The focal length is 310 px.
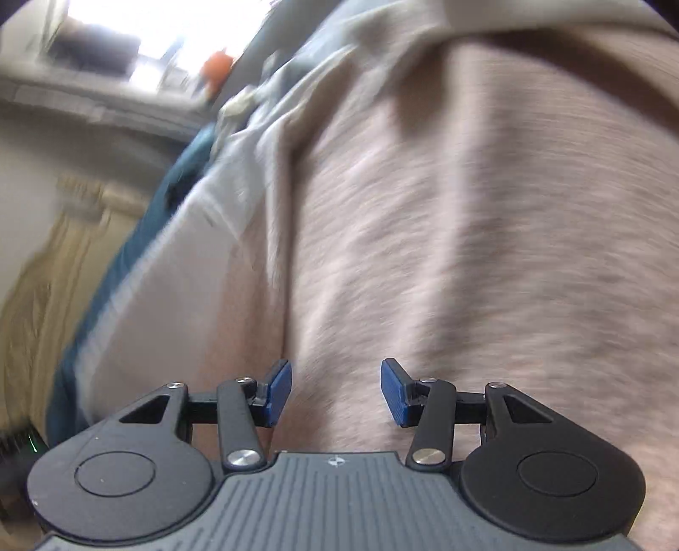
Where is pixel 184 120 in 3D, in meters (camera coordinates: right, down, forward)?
(-0.803, -0.898, 1.351)

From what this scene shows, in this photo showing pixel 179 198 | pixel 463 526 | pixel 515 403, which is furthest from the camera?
pixel 179 198

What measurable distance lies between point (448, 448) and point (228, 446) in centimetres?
4.8

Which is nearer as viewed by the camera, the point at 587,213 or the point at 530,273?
the point at 587,213

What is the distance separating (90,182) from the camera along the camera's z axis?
47.40 inches

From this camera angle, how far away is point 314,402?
0.194 meters

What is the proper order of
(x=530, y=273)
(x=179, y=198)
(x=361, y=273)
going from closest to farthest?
1. (x=530, y=273)
2. (x=361, y=273)
3. (x=179, y=198)

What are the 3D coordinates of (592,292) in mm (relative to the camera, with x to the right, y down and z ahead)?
(94, 0, 89)

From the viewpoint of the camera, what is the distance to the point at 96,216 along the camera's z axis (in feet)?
3.984

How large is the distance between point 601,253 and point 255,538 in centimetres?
13.2

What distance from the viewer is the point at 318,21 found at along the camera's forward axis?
3.353ft

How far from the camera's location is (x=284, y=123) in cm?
31.3

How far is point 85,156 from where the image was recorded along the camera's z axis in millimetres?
1202

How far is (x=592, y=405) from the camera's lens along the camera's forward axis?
3.26 inches

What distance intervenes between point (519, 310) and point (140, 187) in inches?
70.01

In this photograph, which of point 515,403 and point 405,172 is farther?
point 405,172

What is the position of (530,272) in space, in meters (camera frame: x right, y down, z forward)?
(0.080, -0.008, 0.113)

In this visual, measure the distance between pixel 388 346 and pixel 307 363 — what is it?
6.4cm

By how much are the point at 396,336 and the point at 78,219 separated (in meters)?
1.678

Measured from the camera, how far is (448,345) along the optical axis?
14.0 cm

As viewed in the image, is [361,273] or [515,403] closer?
[515,403]

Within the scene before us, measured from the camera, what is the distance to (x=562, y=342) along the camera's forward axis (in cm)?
9.8

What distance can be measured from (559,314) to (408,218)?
102 mm
